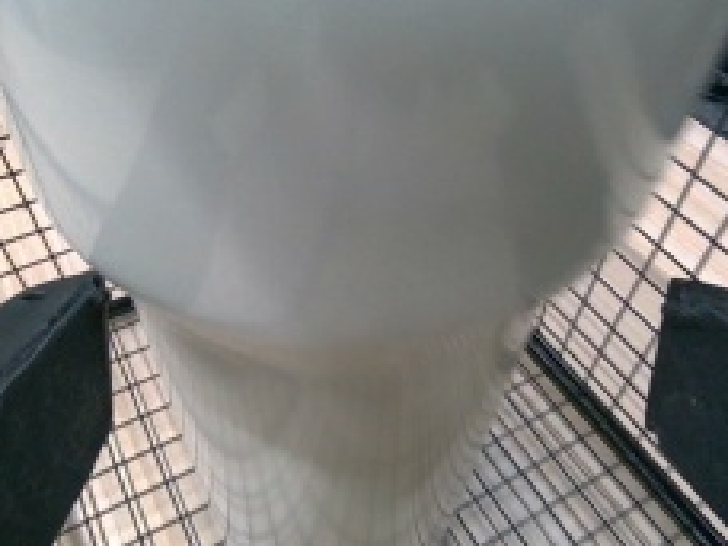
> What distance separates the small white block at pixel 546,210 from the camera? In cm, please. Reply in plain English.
I can't tell, because I don't see any small white block.
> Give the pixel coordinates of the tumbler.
340,196
